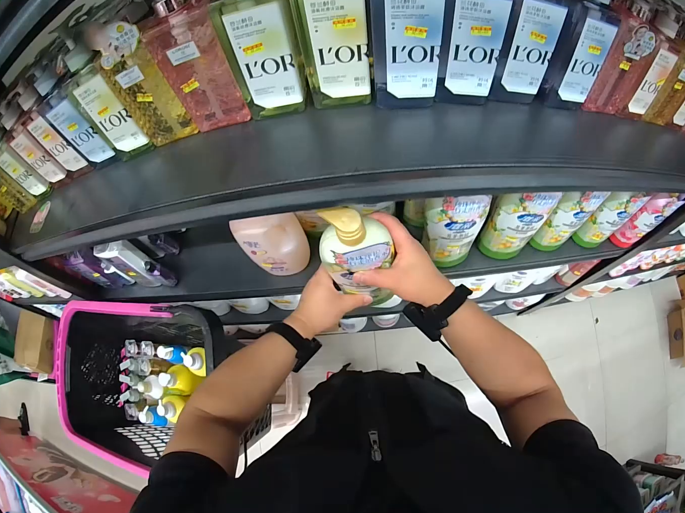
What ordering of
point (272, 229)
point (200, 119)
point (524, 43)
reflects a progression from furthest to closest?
point (272, 229) > point (200, 119) > point (524, 43)

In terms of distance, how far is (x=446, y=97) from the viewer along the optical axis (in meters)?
0.311

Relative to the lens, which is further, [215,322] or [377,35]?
[215,322]

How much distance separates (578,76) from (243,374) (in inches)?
22.70

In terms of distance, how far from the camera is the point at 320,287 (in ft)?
1.552

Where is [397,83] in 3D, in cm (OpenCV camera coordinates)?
(5.4, -18.5, 28.8)

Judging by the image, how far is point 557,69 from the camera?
0.248 meters

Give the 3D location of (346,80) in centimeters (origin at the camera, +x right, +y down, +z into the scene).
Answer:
(0.0, -19.0, 29.6)

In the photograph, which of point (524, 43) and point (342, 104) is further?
point (342, 104)

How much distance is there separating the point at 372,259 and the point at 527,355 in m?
0.245

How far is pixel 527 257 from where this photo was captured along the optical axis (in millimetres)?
575

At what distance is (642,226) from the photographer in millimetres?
430

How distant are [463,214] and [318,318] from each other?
0.855 feet

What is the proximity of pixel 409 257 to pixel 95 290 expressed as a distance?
820 mm

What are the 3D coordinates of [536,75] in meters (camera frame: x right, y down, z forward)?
(0.223, -0.216, 0.265)

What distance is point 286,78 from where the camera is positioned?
290 mm

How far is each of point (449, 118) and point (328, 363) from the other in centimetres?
118.2

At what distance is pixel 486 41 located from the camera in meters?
0.229

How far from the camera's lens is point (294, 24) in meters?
0.229

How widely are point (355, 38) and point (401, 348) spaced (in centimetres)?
126.0

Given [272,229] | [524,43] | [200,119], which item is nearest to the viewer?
[524,43]

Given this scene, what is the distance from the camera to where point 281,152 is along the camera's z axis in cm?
35.3

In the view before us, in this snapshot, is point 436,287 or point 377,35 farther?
point 436,287
